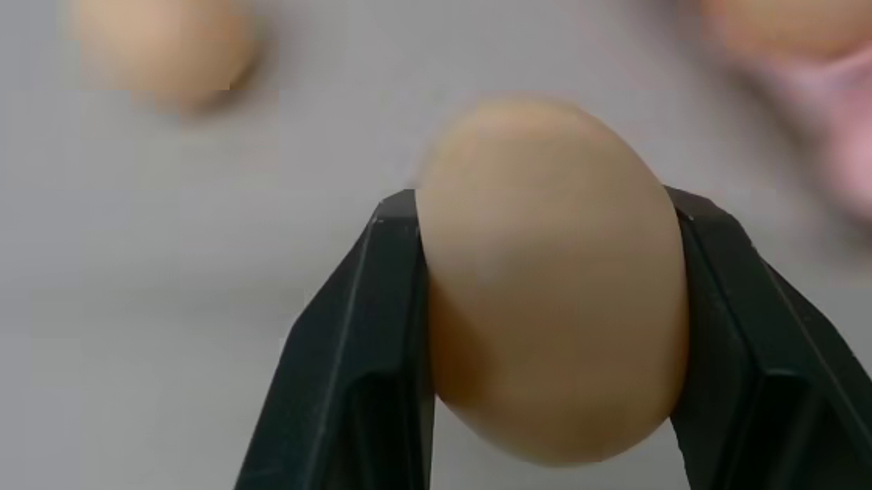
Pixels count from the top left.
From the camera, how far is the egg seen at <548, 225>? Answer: About 0.070 m.
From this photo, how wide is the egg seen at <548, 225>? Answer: About 0.030 m.
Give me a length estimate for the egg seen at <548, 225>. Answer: About 0.045 m.
